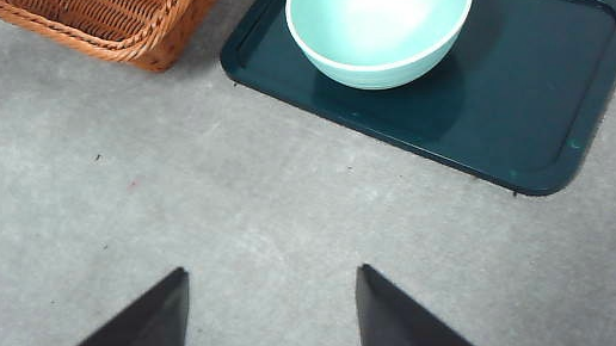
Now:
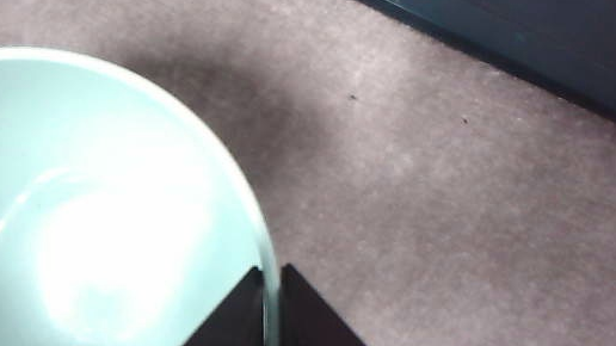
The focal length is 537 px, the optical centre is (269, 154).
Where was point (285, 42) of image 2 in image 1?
[320, 146]
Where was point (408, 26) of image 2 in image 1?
[375, 138]
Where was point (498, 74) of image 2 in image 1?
[415, 156]
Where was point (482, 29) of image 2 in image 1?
[405, 136]
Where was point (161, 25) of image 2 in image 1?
[265, 142]
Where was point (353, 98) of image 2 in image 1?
[350, 168]
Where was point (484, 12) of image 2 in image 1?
[405, 130]
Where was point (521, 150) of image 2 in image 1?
[427, 188]
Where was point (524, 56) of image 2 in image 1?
[423, 146]
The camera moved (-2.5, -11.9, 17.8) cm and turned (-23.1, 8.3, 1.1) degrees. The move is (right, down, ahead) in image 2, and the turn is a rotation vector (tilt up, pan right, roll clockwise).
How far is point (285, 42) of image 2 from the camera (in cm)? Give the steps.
In image 1: (320, 146)
Lens distortion: small
Corrected for the turn = (320, 146) rotated by (23.1, -8.3, -1.1) degrees = (240, -85)
Parallax in y = -85 - 42 = -127 px
Pixels from centre = -85 - 154 = -239 px
Depth = (focal length * move down - pixels from centre * move ahead) / parallax = (537 * (-11.9) - (-239) * 17.8) / (-127) = (-6390.3 - (-4254.2)) / (-127) = -2136.1 / (-127) = 16.8 cm
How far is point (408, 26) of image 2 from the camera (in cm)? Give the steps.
In image 1: (375, 138)
Lens distortion: small
Corrected for the turn = (375, 138) rotated by (23.1, -8.3, -1.1) degrees = (299, -94)
Parallax in y = -94 - 26 = -120 px
Pixels from centre = -94 - 154 = -248 px
Depth = (focal length * move down - pixels from centre * move ahead) / parallax = (537 * (-11.9) - (-248) * 17.8) / (-120) = (-6390.3 - (-4414.4)) / (-120) = -1975.9 / (-120) = 16.5 cm
